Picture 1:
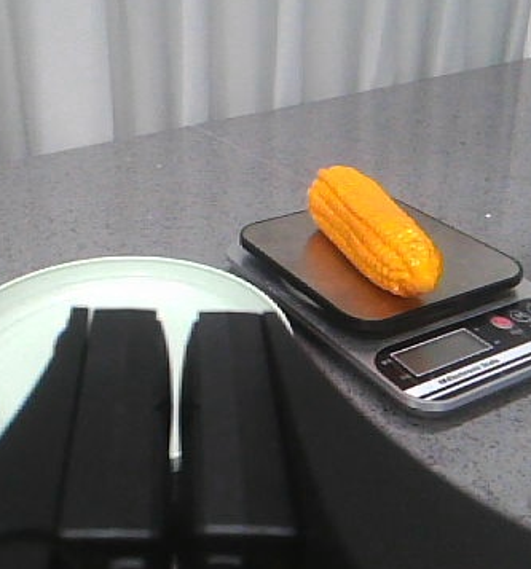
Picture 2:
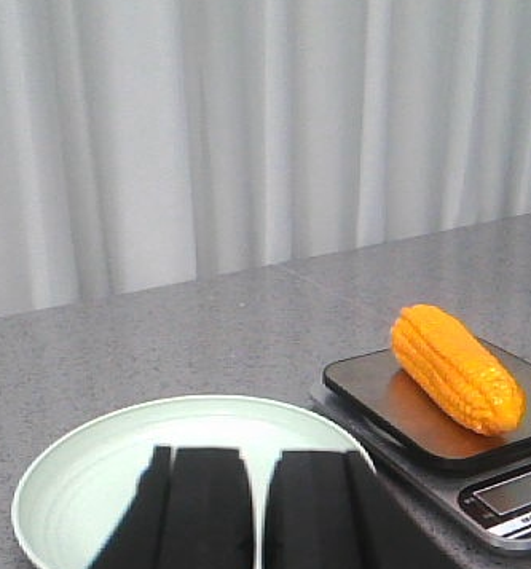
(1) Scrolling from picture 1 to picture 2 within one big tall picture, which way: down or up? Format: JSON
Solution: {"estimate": "up"}
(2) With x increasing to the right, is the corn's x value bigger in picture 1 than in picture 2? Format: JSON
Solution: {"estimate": "no"}
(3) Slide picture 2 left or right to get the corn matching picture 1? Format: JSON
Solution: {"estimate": "left"}
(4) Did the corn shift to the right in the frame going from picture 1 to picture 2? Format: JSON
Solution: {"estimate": "yes"}
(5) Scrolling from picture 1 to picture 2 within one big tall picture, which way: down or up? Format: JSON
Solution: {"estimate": "up"}
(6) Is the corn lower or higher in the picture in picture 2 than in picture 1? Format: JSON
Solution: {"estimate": "lower"}
